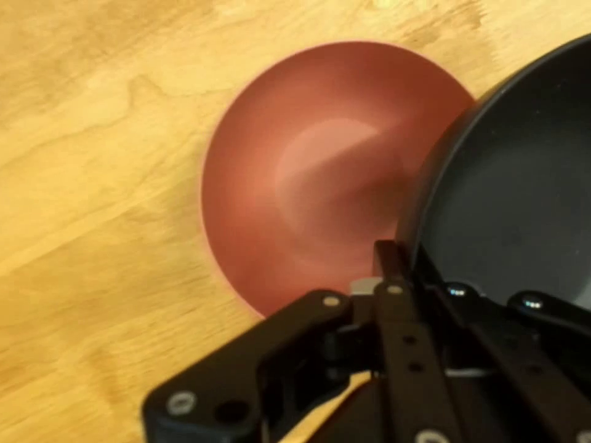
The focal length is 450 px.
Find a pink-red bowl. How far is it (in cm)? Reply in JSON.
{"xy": [332, 127], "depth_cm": 30.2}
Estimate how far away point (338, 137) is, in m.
0.304
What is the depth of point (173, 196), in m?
0.307
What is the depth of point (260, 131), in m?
0.288
